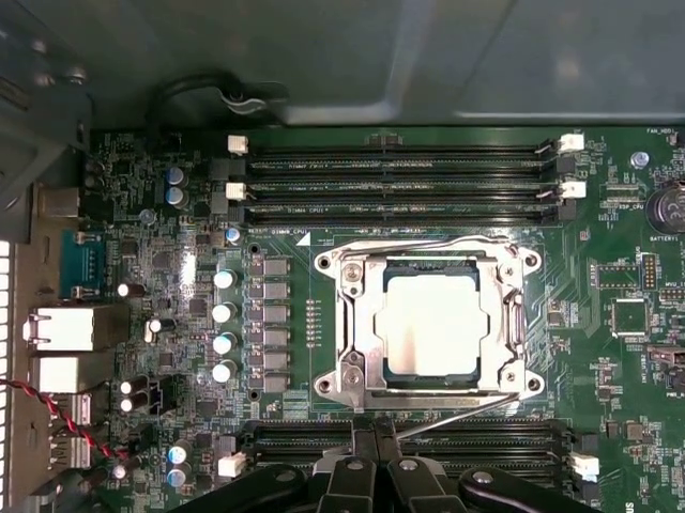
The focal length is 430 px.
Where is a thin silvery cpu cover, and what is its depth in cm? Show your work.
Location: (358, 322)
Edge pixels: (336, 326), (524, 321)
Apparent size = √((524 − 336)² + (326 − 321)²) = 188 px
True size ≈ 8.3 cm
Distance = focal length × true size ÷ apparent size = 430 × 8.3 ÷ 188 = 19.0 cm
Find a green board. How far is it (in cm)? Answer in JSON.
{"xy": [611, 363], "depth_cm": 19.0}
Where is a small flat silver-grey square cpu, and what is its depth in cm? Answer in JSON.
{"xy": [432, 324], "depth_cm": 18.4}
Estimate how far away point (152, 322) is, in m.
0.181
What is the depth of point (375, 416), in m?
0.189
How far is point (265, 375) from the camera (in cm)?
18.6
